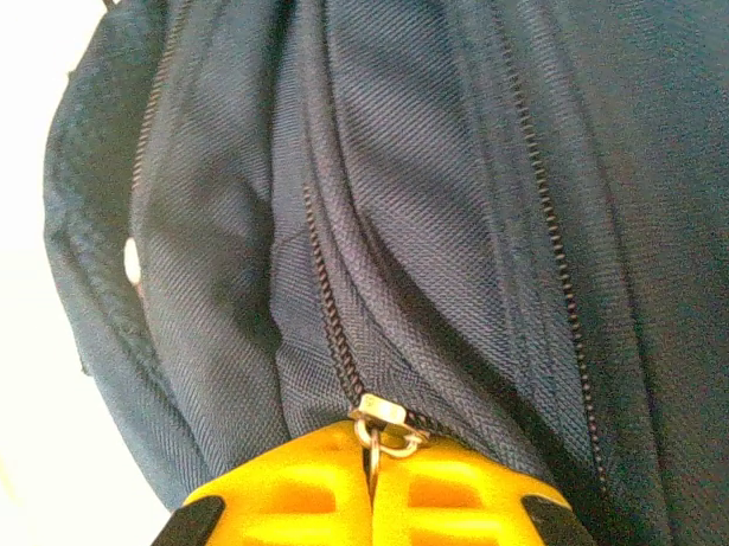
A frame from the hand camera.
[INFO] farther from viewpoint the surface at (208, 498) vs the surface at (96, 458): the surface at (96, 458)
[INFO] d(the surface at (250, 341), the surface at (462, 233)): 4.7 cm
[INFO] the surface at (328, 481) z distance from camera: 7.0 cm
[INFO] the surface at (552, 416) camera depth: 8.0 cm
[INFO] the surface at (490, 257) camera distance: 8.5 cm
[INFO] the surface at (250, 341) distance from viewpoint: 9.4 cm
